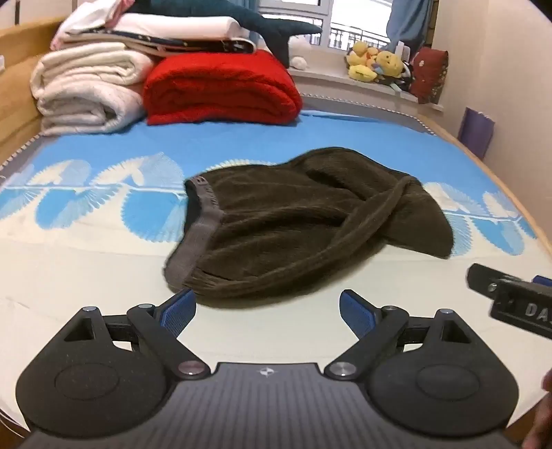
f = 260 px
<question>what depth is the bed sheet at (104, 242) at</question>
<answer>0.416m.</answer>
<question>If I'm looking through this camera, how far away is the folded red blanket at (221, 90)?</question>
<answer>0.750m.</answer>
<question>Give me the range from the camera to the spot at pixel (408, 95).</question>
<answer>1.168m.</answer>
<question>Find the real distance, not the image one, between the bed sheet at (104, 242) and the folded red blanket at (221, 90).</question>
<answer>0.613m.</answer>
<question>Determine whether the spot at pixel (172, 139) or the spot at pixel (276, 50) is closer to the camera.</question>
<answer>The spot at pixel (172, 139).</answer>
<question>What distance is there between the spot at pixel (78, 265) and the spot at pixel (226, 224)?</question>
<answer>0.292m.</answer>
